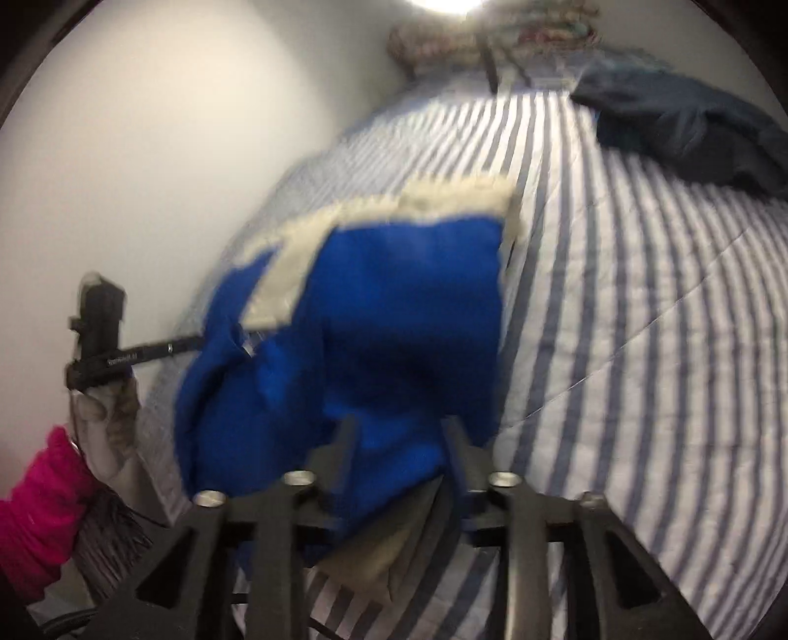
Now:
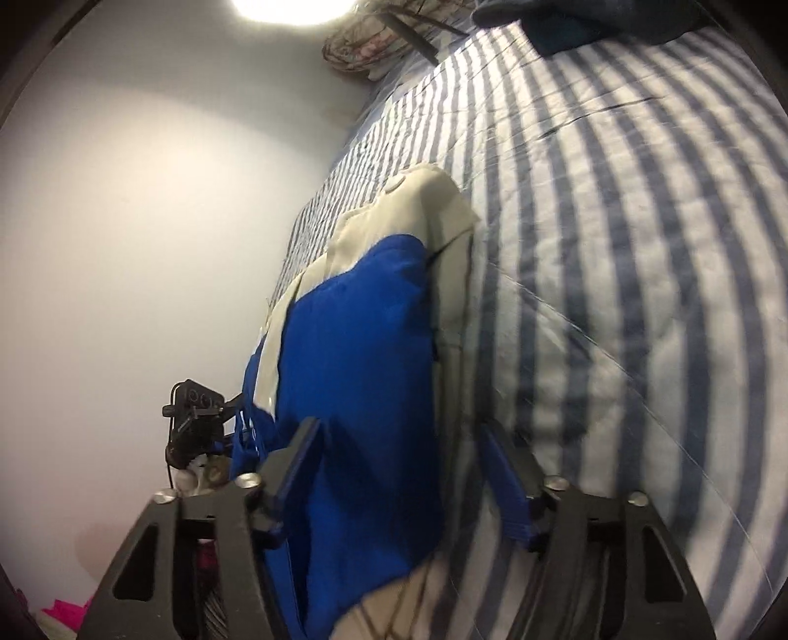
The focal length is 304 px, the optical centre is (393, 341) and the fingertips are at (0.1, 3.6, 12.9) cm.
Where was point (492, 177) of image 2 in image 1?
[538, 210]
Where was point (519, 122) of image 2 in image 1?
[568, 185]
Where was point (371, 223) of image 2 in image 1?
[454, 198]
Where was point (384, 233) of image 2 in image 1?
[480, 213]
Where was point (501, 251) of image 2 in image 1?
[539, 261]
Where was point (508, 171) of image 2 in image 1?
[553, 212]
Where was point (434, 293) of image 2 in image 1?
[499, 271]
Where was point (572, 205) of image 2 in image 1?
[595, 255]
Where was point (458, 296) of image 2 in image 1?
[504, 277]
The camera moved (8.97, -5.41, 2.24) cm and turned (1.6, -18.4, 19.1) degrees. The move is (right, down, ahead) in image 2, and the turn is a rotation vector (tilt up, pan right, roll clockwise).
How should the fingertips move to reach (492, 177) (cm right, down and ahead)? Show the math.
In image 1: (538, 210)
Lens distortion: too large to triangulate
Depth ≈ 16.7 cm
Right of the camera ≈ 6.3 cm
Down from the camera ≈ -10.5 cm
From the fingertips = (right, down, depth) − fingertips = (6.3, -10.5, 16.7) − (0.1, 3.6, 12.9) = (6.2, -14.1, 3.8) cm
Between the fingers? no
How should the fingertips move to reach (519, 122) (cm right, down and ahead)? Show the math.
In image 1: (568, 185)
Lens distortion: too large to triangulate
Depth ≈ 15.8 cm
Right of the camera ≈ 8.9 cm
Down from the camera ≈ -15.4 cm
From the fingertips = (right, down, depth) − fingertips = (8.9, -15.4, 15.8) − (0.1, 3.6, 12.9) = (8.8, -19.0, 2.9) cm
Between the fingers? no
